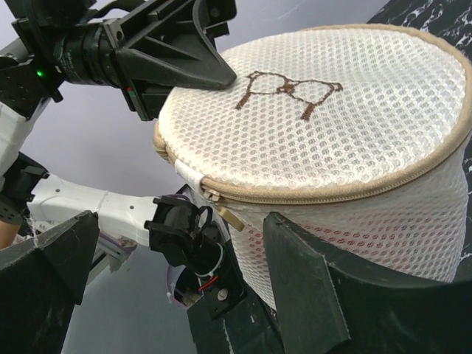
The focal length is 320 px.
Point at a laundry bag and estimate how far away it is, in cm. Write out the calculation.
Location: (326, 144)
Edge pixels: (189, 183), (466, 141)
Span in pixels = √((466 − 189)² + (183 − 141)²) = 280 px
True span ≈ 11.7 cm
Depth = focal length × true span ÷ span in pixels = 320 × 11.7 ÷ 280 = 13.4 cm
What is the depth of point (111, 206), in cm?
48.5
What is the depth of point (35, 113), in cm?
34.5
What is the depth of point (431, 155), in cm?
12.3
